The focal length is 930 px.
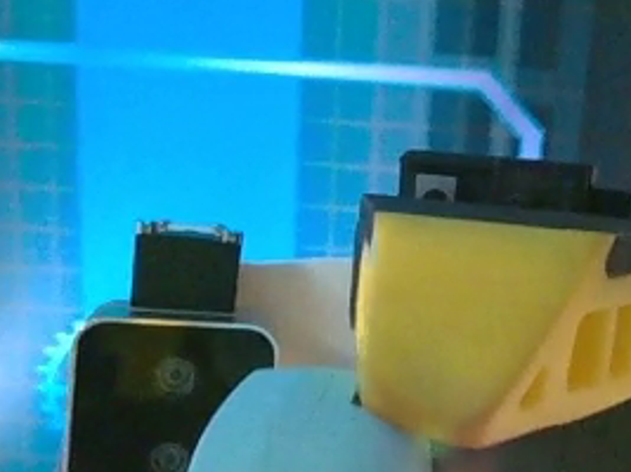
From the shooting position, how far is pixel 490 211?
5.63 inches

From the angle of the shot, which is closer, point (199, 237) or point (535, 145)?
point (199, 237)

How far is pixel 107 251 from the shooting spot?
0.845m

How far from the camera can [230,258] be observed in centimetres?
20.6

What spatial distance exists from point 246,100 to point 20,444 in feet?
1.310

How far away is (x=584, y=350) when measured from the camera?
125 millimetres

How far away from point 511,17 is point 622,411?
61.2 centimetres

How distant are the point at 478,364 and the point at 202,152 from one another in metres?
0.710

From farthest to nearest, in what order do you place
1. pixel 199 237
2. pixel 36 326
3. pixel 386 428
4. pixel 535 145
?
pixel 36 326 → pixel 535 145 → pixel 199 237 → pixel 386 428

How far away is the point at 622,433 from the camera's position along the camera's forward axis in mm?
172

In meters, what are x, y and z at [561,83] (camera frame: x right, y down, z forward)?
(0.203, -0.126, 0.744)

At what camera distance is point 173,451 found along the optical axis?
0.647 ft

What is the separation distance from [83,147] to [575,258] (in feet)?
2.447

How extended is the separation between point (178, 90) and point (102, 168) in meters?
0.098

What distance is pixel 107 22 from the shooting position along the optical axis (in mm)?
791

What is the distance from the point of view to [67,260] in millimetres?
855

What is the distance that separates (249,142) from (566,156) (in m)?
0.268

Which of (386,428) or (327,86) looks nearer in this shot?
(386,428)

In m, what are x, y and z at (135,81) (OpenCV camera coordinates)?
(-0.149, -0.131, 0.800)

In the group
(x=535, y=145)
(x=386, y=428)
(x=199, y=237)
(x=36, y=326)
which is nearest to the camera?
(x=386, y=428)

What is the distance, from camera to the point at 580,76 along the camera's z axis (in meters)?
0.740

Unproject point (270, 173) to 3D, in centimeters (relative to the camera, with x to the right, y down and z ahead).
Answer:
(-3.7, -5.4, 80.3)
